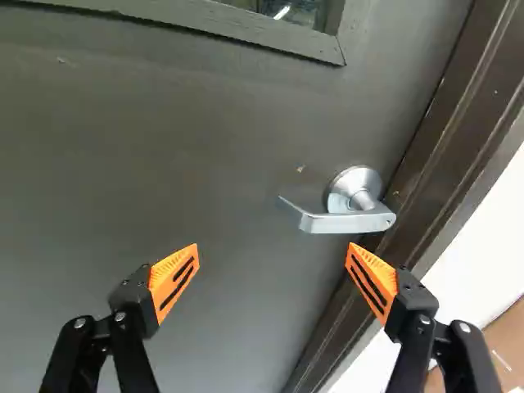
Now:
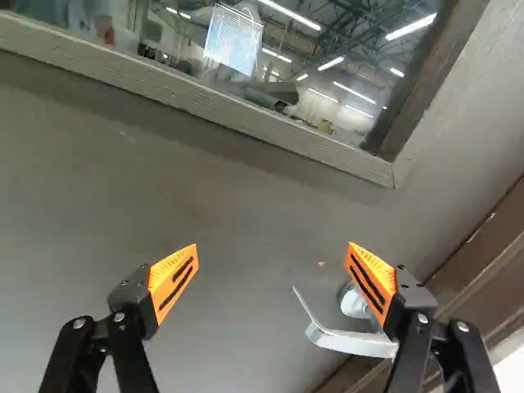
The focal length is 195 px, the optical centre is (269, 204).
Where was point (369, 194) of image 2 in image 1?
[325, 80]
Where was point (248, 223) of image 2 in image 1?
[218, 139]
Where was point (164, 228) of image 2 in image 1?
[137, 162]
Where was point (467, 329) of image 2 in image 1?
on the gripper
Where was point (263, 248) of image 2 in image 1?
[241, 164]
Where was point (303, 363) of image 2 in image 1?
[310, 279]
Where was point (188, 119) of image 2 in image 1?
[123, 26]
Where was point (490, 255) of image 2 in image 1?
[446, 117]
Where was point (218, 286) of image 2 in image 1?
[210, 216]
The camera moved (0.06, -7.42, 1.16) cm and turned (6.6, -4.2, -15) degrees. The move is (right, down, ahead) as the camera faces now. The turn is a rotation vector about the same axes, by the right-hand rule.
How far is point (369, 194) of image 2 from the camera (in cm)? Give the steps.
In image 1: (325, 80)
Lens distortion: small
Without the rotation = (325, 80) rotated by (-6.6, 4.2, 15) degrees = (364, 126)
Parallax in y = 126 − 194 = -68 px
Pixels from centre = 126 − 204 = -78 px
Depth = (focal length × move down − pixels from centre × move ahead) ÷ parallax = (195 × (-7.42) − (-78) × 1.16) ÷ (-68) = (-1446.9 − (-90.48)) ÷ (-68) = -1356.42 ÷ (-68) = 19.9 cm
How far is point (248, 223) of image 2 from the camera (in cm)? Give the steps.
In image 1: (218, 139)
Lens distortion: small
Without the rotation = (218, 139) rotated by (-6.6, 4.2, 15) degrees = (249, 155)
Parallax in y = 155 − 223 = -68 px
Pixels from centre = 155 − 204 = -49 px
Depth = (focal length × move down − pixels from centre × move ahead) ÷ parallax = (195 × (-7.42) − (-49) × 1.16) ÷ (-68) = (-1446.9 − (-56.84)) ÷ (-68) = -1390.06 ÷ (-68) = 20.4 cm
